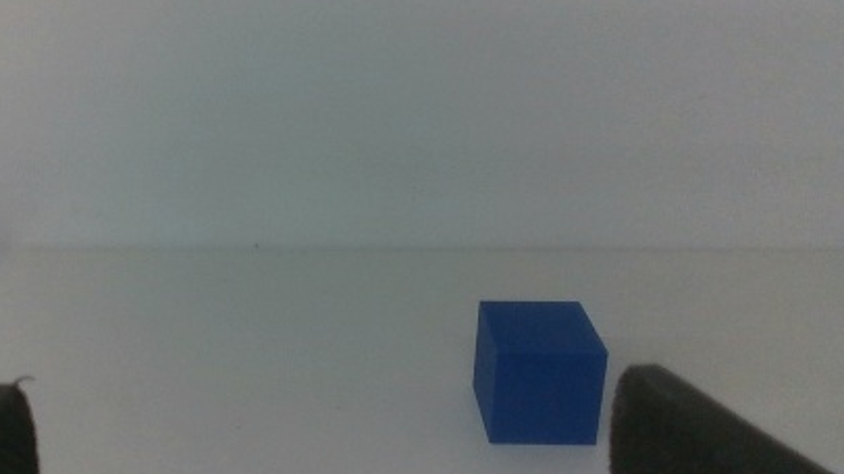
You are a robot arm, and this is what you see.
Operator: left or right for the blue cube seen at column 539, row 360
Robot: Right
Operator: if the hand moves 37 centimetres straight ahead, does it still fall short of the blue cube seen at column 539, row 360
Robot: No
